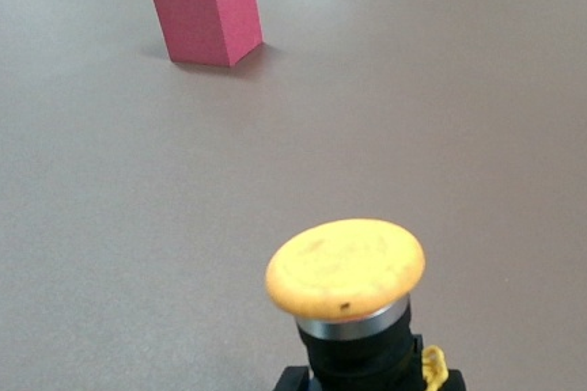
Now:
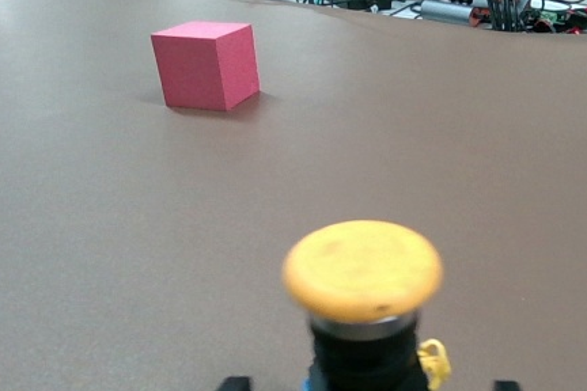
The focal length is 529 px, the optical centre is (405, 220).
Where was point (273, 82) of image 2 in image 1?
[276, 30]
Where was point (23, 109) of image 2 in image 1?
[31, 64]
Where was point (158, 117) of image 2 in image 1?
[162, 74]
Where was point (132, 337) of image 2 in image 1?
[151, 315]
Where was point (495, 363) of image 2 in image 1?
[478, 350]
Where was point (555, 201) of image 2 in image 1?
[548, 174]
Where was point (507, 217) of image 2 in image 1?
[500, 192]
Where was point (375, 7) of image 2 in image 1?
out of view
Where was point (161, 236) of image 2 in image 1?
[172, 211]
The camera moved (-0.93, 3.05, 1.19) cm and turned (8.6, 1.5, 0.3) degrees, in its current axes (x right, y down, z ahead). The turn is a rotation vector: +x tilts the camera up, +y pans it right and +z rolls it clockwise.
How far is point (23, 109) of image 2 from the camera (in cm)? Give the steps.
Match in image 1: (31, 64)
Lens distortion: small
Without the rotation = (31, 64) rotated by (-8.6, -1.5, -0.3) degrees = (22, 147)
Shift in y = 147 - 109 = 38 px
Pixels from centre = 147 - 220 = -73 px
Depth = (focal length * move down - pixels from centre * move ahead) / shift = (529 * 3.05 - (-73) * 1.19) / 38 = (1613.45 - (-86.87)) / 38 = 1700.32 / 38 = 44.7 cm
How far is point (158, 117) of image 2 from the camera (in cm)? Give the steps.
Match in image 1: (162, 74)
Lens distortion: small
Without the rotation = (162, 74) rotated by (-8.6, -1.5, -0.3) degrees = (152, 157)
Shift in y = 157 - 117 = 40 px
Pixels from centre = 157 - 220 = -63 px
Depth = (focal length * move down - pixels from centre * move ahead) / shift = (529 * 3.05 - (-63) * 1.19) / 40 = (1613.45 - (-74.97)) / 40 = 1688.42 / 40 = 42.2 cm
